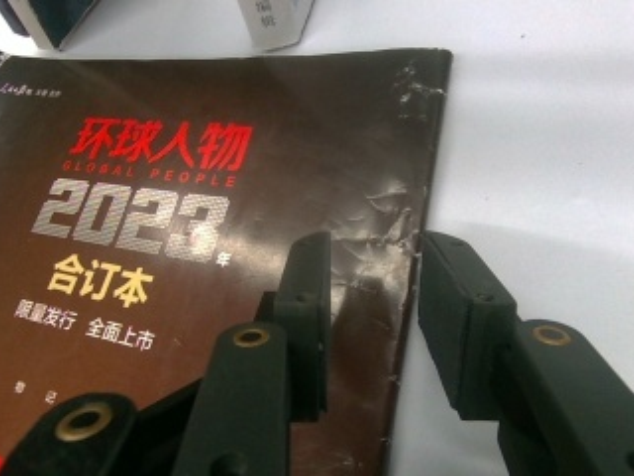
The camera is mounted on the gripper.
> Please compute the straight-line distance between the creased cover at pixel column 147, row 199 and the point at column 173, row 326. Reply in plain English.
The distance of the creased cover at pixel column 147, row 199 from the point at column 173, row 326 is about 0.047 m.
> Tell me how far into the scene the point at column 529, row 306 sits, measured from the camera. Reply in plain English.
The distance between the lens and the point at column 529, row 306 is 0.105 m.
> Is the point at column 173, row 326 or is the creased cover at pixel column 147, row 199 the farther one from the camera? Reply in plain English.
Between the point at column 173, row 326 and the creased cover at pixel column 147, row 199, the one lying at greater depth is the creased cover at pixel column 147, row 199.
